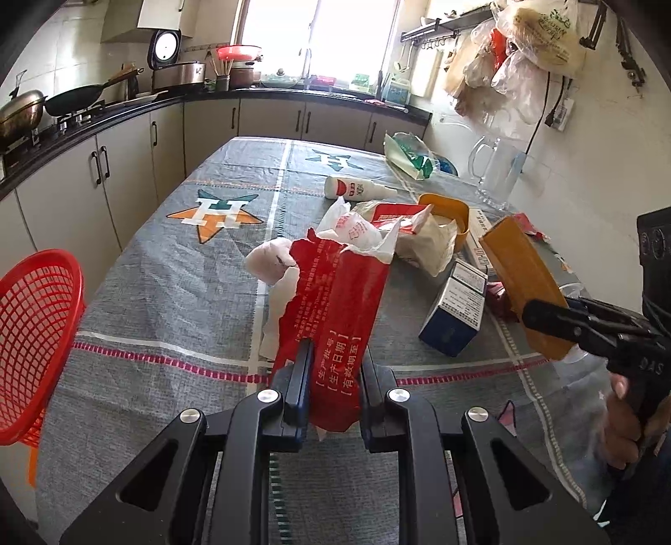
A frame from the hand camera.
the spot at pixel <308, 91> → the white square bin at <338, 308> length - not visible
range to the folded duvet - no folded duvet visible
torn red wrapper position in the image - <336, 302>
